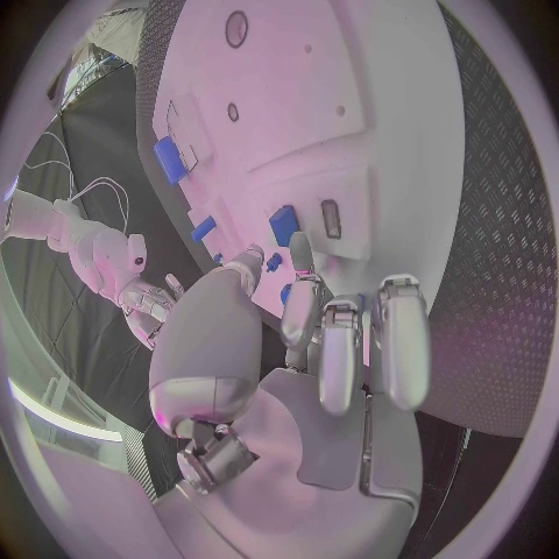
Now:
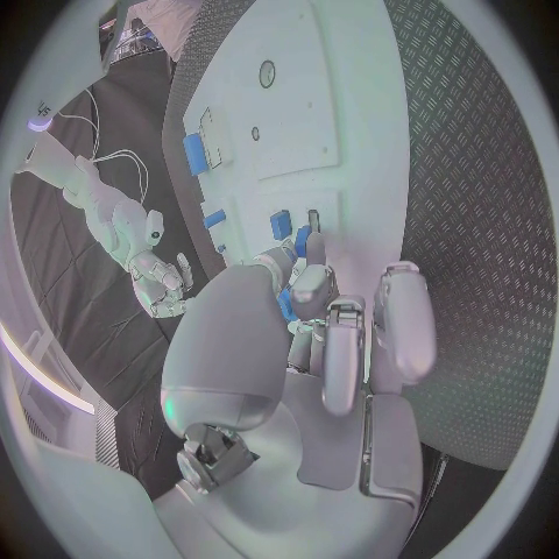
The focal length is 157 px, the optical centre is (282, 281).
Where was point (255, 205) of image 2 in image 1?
[248, 204]
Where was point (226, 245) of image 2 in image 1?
[223, 253]
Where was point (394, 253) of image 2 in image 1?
[442, 248]
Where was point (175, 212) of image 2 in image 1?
[167, 225]
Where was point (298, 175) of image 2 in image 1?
[301, 154]
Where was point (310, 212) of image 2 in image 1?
[324, 204]
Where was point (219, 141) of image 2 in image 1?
[191, 136]
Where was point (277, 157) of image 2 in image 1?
[268, 136]
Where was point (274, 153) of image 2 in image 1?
[262, 131]
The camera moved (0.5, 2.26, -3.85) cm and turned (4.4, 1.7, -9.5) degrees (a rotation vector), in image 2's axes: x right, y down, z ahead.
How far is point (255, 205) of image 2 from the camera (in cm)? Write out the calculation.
In image 1: (248, 204)
Lens distortion: too large to triangulate
Estimated depth ≈ 20.2 cm
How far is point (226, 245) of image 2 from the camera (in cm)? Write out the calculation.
In image 1: (223, 253)
Lens distortion: too large to triangulate
Estimated depth ≈ 31.4 cm
